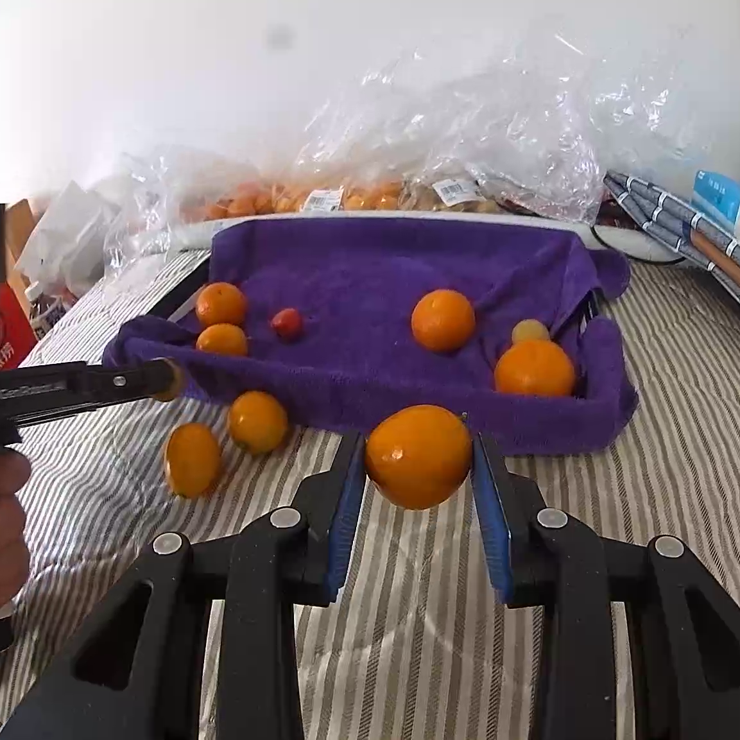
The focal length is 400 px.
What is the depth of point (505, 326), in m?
0.267
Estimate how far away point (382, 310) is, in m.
0.292
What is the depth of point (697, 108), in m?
0.379
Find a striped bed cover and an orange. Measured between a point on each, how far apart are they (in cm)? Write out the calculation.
Striped bed cover: pixel (700, 484), depth ≈ 16.4 cm
Orange: pixel (418, 456), depth ≈ 10.5 cm
Gap across the image ≈ 16.0 cm
Depth gap = 16.4 − 10.5 = 5.9 cm
Distance = √(gap across the image² + depth gap²) = √(16.0² + 5.9²) = 17.1 cm
